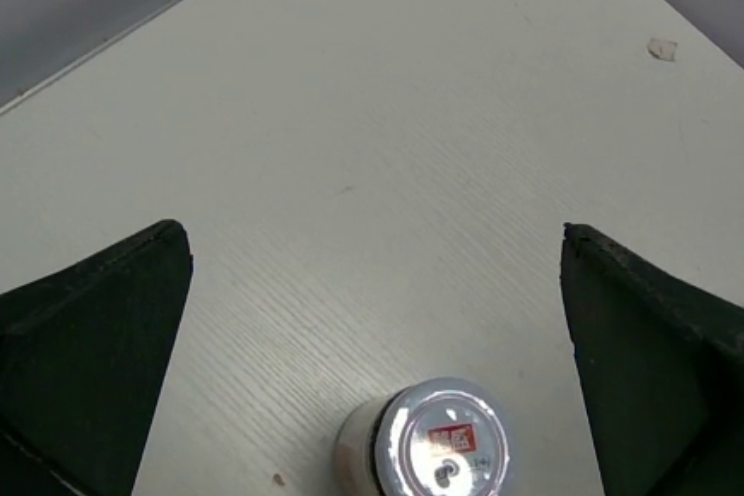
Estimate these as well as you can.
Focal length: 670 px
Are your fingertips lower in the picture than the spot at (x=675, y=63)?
yes
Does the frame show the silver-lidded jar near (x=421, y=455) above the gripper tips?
no
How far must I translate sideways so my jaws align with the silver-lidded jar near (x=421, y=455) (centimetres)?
right 1.6
